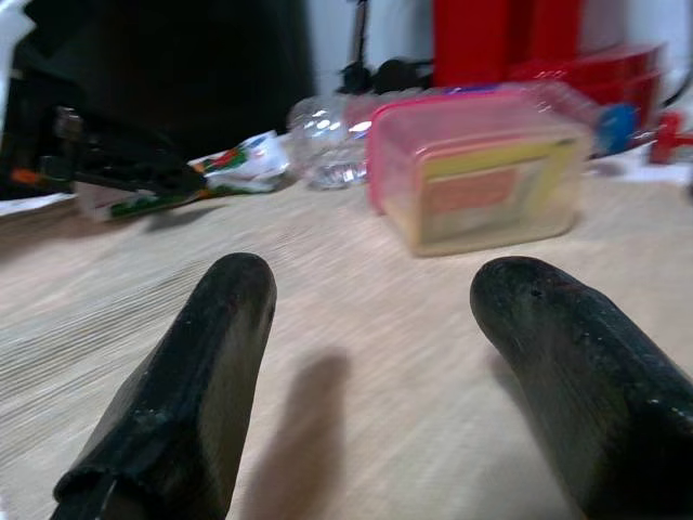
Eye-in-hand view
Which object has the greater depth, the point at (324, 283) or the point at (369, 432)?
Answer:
Farther: the point at (324, 283)
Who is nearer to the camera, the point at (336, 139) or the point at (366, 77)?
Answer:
Looks like the point at (336, 139).
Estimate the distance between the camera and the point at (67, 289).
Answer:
Estimated at 21.4 cm.
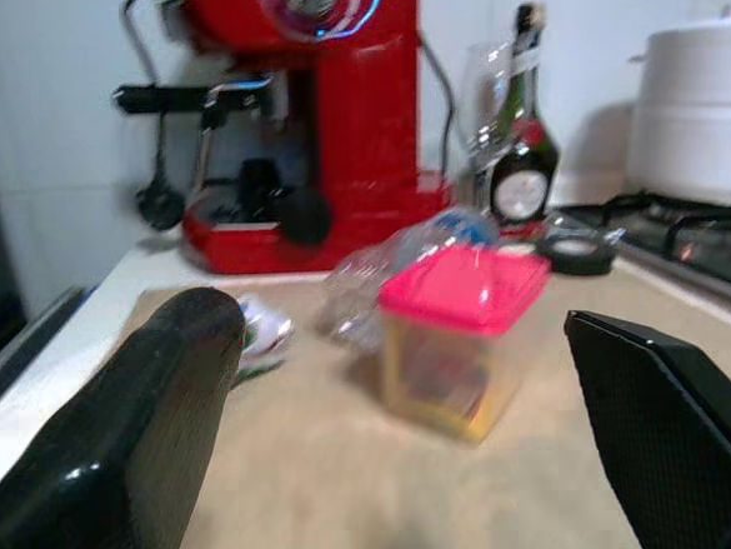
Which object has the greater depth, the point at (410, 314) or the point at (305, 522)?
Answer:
Farther: the point at (410, 314)
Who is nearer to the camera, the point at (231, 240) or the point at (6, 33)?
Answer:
Looks like the point at (231, 240).
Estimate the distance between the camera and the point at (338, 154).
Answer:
Estimated at 45.4 cm.
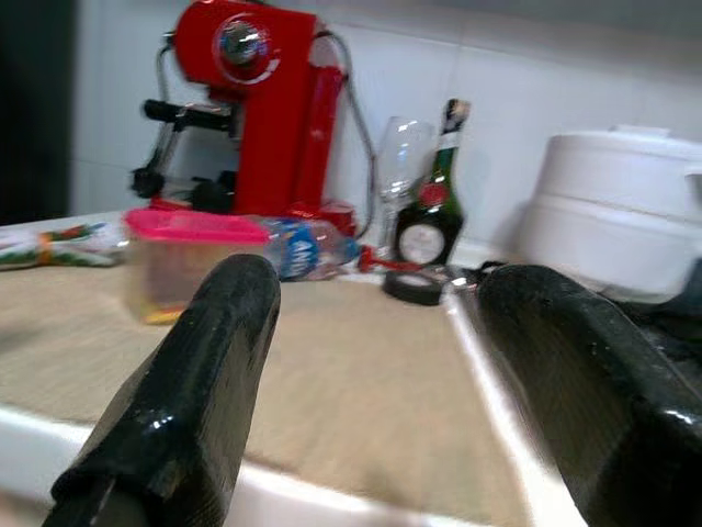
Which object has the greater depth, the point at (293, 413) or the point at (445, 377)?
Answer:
Farther: the point at (445, 377)
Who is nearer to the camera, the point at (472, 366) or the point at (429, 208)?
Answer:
Looks like the point at (472, 366).
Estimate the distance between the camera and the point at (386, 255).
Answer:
Estimated at 64.5 cm.
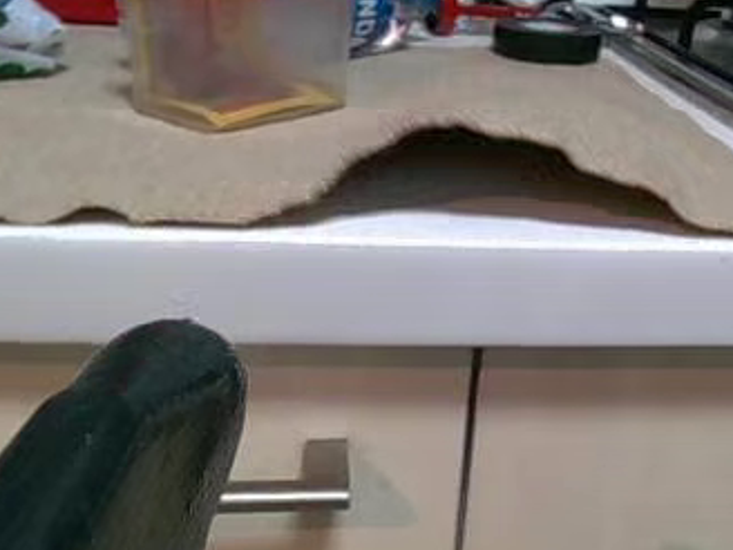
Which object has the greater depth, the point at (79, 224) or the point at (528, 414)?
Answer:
Farther: the point at (528, 414)
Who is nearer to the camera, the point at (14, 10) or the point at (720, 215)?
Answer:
Looks like the point at (720, 215).
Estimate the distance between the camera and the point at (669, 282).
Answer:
Estimated at 29.8 cm.
